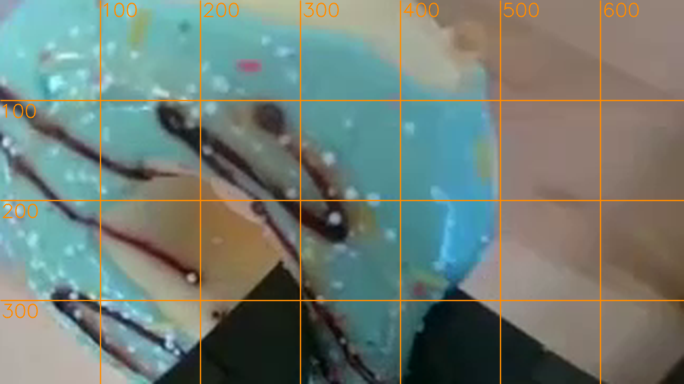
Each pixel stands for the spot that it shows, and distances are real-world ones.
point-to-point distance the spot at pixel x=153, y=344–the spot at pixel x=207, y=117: 1.8 inches.
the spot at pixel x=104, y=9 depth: 3.1 inches.
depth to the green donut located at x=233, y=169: 3.0 inches.
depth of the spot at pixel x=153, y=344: 4.0 inches.
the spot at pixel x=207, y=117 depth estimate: 2.9 inches.
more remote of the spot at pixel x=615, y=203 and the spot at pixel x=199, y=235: The spot at pixel x=615, y=203.
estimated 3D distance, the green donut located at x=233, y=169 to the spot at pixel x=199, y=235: 1.0 inches.
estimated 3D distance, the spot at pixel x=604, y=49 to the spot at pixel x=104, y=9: 4.6 inches.
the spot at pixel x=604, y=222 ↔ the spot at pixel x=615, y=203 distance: 0.2 inches.
